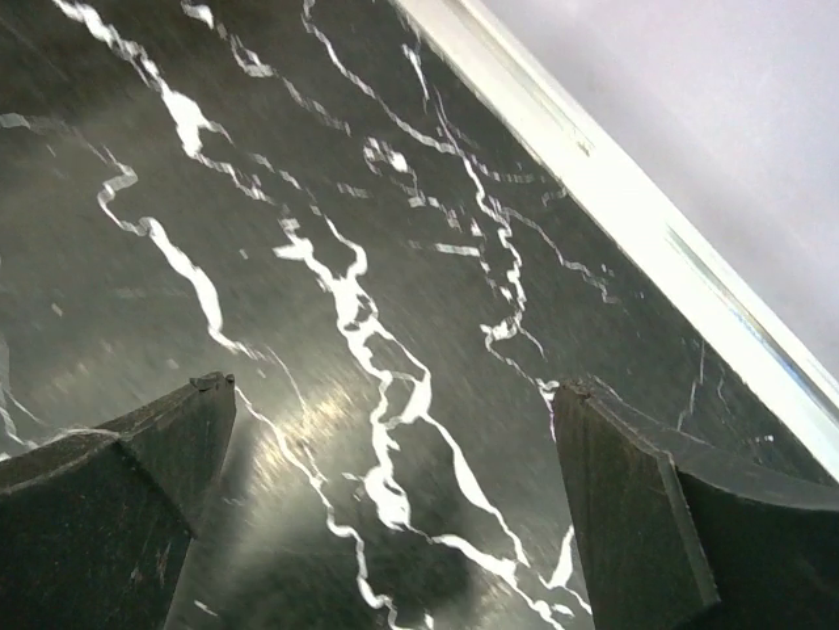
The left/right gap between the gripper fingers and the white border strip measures 7.3 centimetres to the right.
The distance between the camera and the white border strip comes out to 26.2 centimetres.
